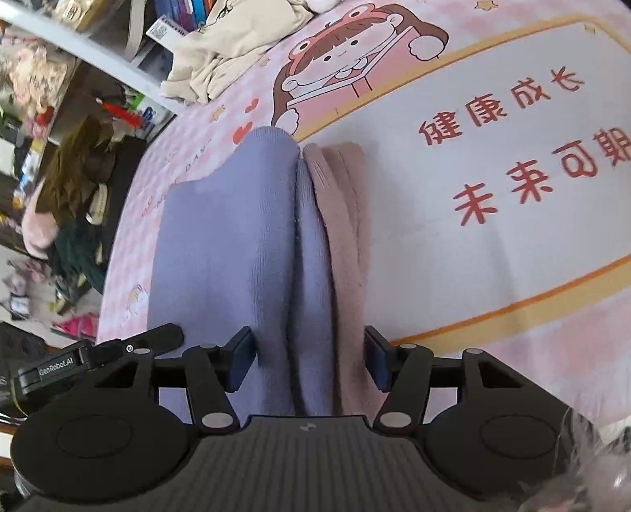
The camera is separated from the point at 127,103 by 68.5cm.
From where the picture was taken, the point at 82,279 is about 67.1cm away.
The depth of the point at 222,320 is 15.0cm.
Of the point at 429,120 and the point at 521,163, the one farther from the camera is the point at 429,120.
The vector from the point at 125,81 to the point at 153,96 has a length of 7.9cm.
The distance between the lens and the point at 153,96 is 51.9cm.
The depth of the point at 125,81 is 46.1cm.
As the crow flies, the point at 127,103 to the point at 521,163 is 95.5cm.
